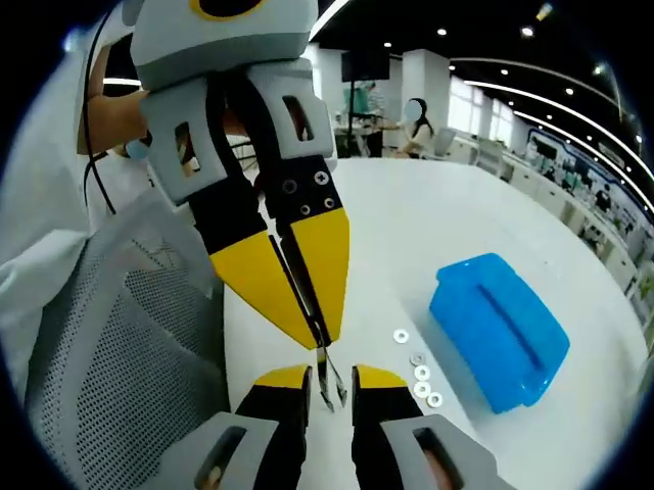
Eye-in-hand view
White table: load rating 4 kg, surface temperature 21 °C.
I'm trying to tell which is farther from the camera, point (426, 212) or point (329, 396). Answer: Point (426, 212).
What is the distance between the camera and the container at (500, 326)? Answer: 19.3 cm.
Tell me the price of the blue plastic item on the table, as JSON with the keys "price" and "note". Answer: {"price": null, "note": "The price can't be told from the photo."}
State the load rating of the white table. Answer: The white table's load rating is 4 kg.
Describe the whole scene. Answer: A wide-angle view shows grippers with yellow and black fingers over a white table, with a pair of metal tweezers between them. A few small ring-shaped washers lie near a blue plastic container. Behind the table is a bright office-like room with people, desks and ceiling lights.
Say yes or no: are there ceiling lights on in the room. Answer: Yes, several are lit.
